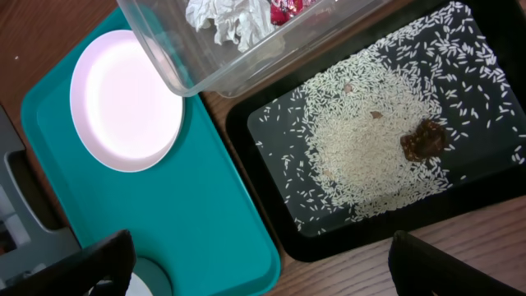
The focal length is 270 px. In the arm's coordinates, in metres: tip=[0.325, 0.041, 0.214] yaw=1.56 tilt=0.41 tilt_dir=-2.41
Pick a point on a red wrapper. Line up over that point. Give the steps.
Red wrapper: pixel (280, 16)
Spot straight below the gripper: (315, 153)
Offset right in the picture ≈ -0.038 m
Offset up in the picture ≈ 0.143 m
Picture right, in the arm's axes = (cos(yaw), sin(yaw)) = (cos(1.56), sin(1.56)) = (0.011, 1.000)
Picture up, in the arm's axes = (-sin(yaw), cos(yaw)) = (-1.000, 0.011)
Move = offset right · picture right + offset up · picture up = -0.038 · (0.011, 1.000) + 0.143 · (-1.000, 0.011) = (-0.143, -0.036) m
Goal = tip + move = (0.325, 0.041) + (-0.143, -0.036) = (0.182, 0.005) m
Distance to move = √((-0.143)² + (-0.036)²) = 0.147 m
Lined up already (within 0.02 m)? 0.147 ≥ 0.02, so no
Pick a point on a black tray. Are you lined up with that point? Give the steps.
Black tray: pixel (499, 19)
Spot straight below the gripper: (315, 153)
Offset right in the picture ≈ 0.159 m
Offset up in the picture ≈ 0.131 m
Picture right, in the arm's axes = (cos(yaw), sin(yaw)) = (cos(1.56), sin(1.56)) = (0.011, 1.000)
Picture up, in the arm's axes = (-sin(yaw), cos(yaw)) = (-1.000, 0.011)
Move = offset right · picture right + offset up · picture up = 0.159 · (0.011, 1.000) + 0.131 · (-1.000, 0.011) = (-0.129, 0.160) m
Goal = tip + move = (0.325, 0.041) + (-0.129, 0.160) = (0.196, 0.201) m
Distance to move = √((-0.129)² + 0.160²) = 0.206 m
Lined up (within 0.02 m)? 0.206 ≥ 0.02, so no
